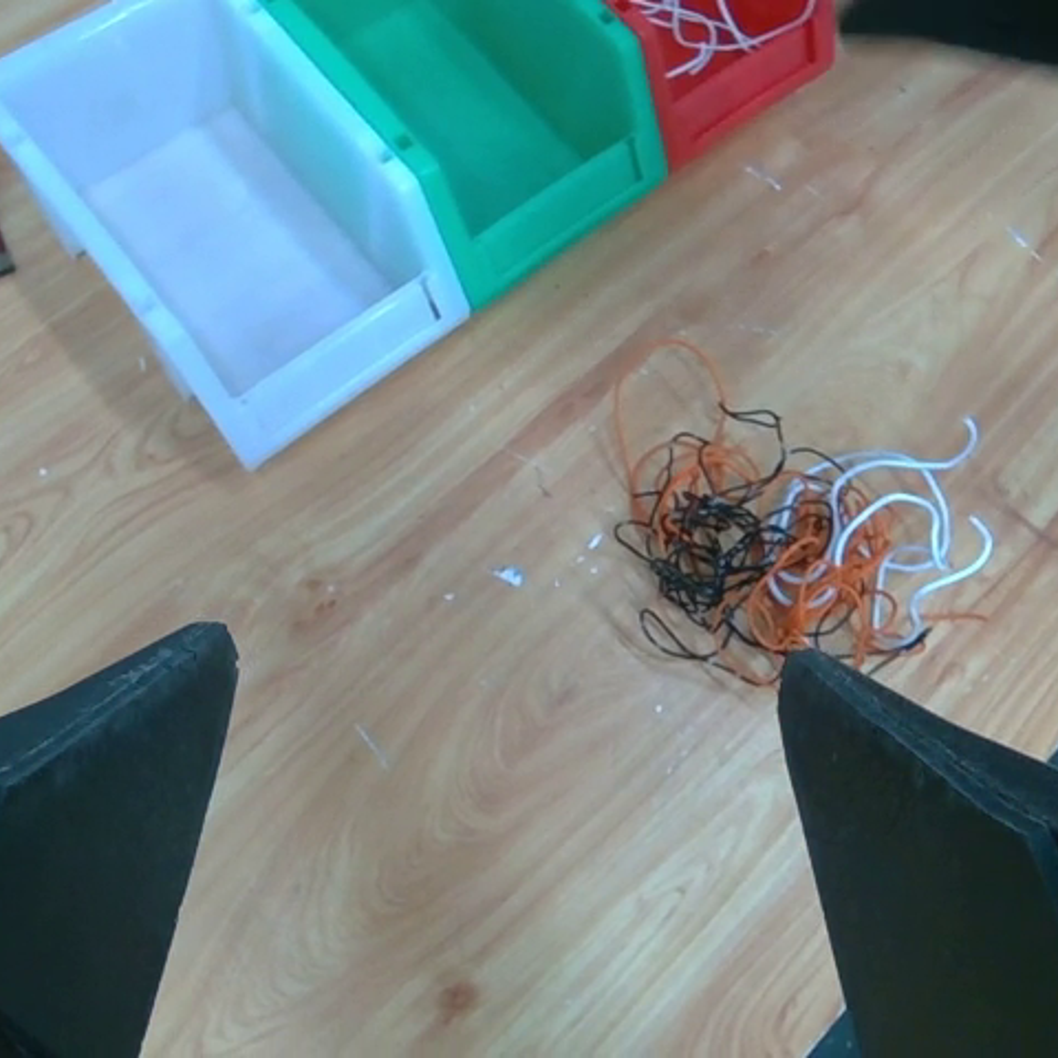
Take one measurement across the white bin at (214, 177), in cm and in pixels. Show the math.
Physical size: about 11.9 cm
Edge pixels: (105, 276), (347, 106)
Apparent size = sqrt((347 - 105)^2 + (276 - 106)^2) = 296 px
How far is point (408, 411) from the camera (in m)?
0.437
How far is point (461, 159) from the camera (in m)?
0.473
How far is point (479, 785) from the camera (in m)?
0.396
